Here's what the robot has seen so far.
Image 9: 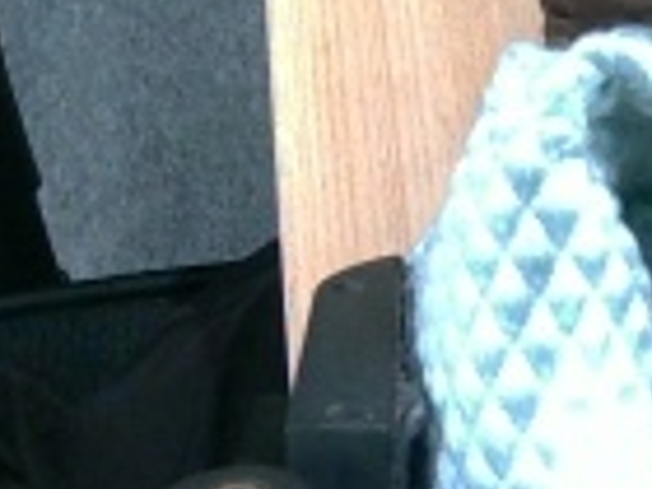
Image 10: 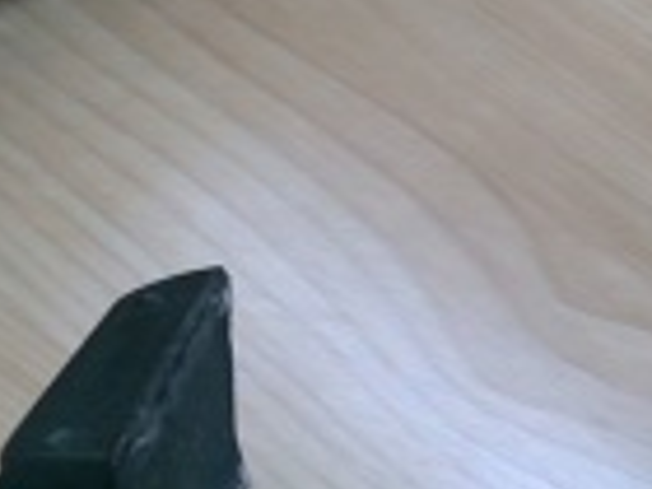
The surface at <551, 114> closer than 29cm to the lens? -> yes
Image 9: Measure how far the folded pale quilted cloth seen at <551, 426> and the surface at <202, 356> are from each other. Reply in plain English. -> It's about 22.5cm.
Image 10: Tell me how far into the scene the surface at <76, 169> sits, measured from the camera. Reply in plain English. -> Roughly 22.1cm from the viewpoint.
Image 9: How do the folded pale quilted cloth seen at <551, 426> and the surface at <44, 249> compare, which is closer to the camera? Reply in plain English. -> Looks like the folded pale quilted cloth seen at <551, 426>.
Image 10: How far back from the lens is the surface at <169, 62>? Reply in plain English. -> Approximately 23.3cm.
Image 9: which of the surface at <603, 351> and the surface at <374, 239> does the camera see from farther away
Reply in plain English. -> I think the surface at <374, 239>.
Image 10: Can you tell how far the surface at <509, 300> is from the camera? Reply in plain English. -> The surface at <509, 300> sits about 20.4cm away.
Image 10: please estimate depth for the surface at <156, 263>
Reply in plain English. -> Close to 21.0cm.
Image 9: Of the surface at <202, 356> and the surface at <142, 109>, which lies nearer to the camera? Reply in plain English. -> The closer one is the surface at <202, 356>.
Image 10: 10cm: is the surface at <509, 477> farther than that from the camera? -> yes
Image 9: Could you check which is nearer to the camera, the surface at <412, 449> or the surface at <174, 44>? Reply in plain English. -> The surface at <412, 449> sits closer.
